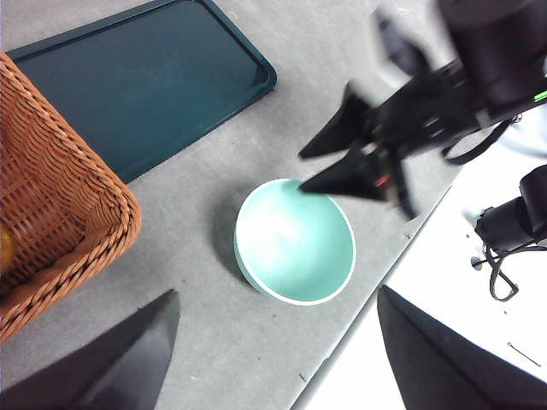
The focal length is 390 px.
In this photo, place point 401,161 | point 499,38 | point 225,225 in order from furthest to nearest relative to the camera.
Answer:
1. point 225,225
2. point 401,161
3. point 499,38

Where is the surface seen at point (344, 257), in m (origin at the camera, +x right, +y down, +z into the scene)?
(0.061, 0.050, 0.370)

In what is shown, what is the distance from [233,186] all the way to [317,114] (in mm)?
165

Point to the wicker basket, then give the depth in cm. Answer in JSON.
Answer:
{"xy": [51, 214], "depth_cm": 31.9}

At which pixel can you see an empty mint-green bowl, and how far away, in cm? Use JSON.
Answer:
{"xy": [295, 241], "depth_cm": 41.1}

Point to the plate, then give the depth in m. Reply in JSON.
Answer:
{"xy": [146, 84], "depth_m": 0.409}

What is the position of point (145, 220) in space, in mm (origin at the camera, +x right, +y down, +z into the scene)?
(-123, 14, 357)

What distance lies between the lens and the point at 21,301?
0.232 metres

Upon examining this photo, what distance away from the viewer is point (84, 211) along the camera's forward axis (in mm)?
315

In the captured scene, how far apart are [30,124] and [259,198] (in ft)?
0.644

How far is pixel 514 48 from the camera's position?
0.708 ft

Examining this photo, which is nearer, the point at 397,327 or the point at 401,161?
the point at 397,327

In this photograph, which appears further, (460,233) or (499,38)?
(460,233)

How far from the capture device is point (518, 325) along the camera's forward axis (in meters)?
0.494

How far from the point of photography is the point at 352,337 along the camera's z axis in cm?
39.6

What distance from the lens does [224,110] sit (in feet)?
1.439

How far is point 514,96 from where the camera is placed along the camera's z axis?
0.782 feet

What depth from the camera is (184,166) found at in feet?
1.291

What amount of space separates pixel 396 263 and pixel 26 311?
36.6 cm

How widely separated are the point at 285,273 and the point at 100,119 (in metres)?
0.233
